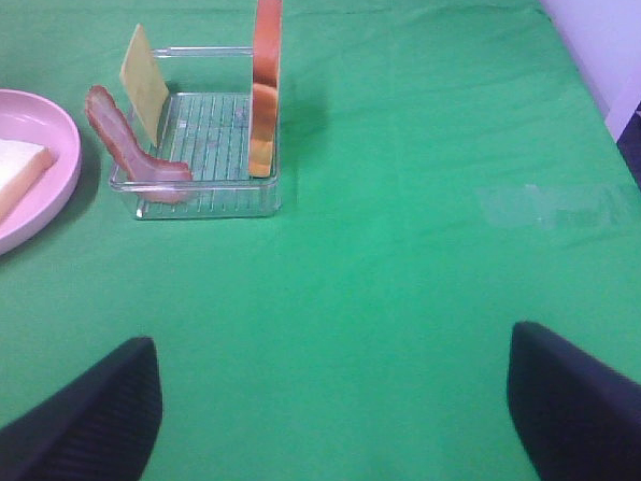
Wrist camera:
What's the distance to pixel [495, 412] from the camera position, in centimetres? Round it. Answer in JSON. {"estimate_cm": 35}
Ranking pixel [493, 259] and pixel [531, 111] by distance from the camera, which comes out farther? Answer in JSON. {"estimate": "pixel [531, 111]"}
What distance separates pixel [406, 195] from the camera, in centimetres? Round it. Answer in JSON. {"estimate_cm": 47}
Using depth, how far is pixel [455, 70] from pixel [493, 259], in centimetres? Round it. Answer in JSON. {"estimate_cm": 25}
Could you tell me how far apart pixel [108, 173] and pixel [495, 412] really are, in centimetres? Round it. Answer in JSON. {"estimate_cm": 37}
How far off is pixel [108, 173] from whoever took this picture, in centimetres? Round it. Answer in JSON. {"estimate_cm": 48}
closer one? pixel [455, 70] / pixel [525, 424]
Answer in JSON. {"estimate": "pixel [525, 424]"}
